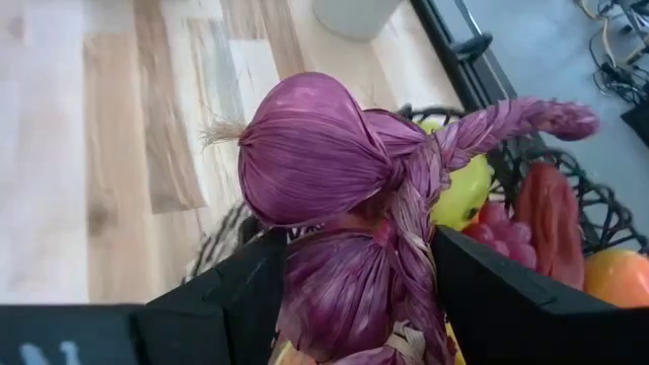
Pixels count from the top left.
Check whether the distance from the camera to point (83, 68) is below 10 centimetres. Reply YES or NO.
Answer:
NO
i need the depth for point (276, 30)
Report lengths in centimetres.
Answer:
39.1 centimetres or so.
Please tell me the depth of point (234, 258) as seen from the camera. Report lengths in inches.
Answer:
Somewhere near 3.1 inches.
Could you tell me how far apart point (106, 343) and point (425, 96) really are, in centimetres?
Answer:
approx 43.0 centimetres
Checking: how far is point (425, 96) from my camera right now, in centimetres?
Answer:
Its depth is about 41.8 centimetres.
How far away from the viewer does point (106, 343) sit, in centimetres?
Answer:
Point (106, 343) sits about 3.6 centimetres away.
